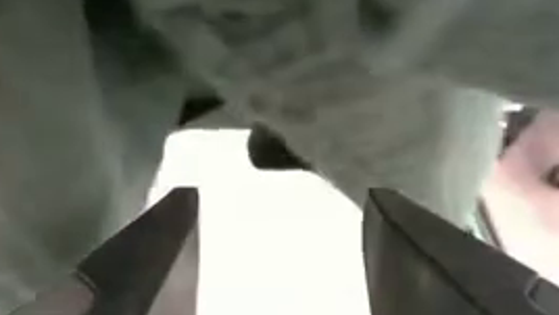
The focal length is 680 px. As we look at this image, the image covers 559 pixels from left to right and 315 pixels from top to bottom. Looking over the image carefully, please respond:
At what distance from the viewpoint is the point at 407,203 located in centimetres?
10.1

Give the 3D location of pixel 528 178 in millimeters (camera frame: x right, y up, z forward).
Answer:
(664, -52, 1908)

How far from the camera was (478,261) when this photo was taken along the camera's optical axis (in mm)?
81

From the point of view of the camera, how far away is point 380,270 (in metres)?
0.10

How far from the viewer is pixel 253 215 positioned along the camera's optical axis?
2.045ft

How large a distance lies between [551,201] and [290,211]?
1.43m

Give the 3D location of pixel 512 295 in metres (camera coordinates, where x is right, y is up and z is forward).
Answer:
(0.024, -0.014, 0.073)

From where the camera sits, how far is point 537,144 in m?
1.98

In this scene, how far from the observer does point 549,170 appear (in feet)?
6.30

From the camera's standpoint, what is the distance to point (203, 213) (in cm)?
60.8

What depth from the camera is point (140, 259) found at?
0.255 ft

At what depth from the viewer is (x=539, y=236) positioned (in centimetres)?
180.0

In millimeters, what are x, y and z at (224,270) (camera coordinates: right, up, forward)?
(-49, -95, 584)
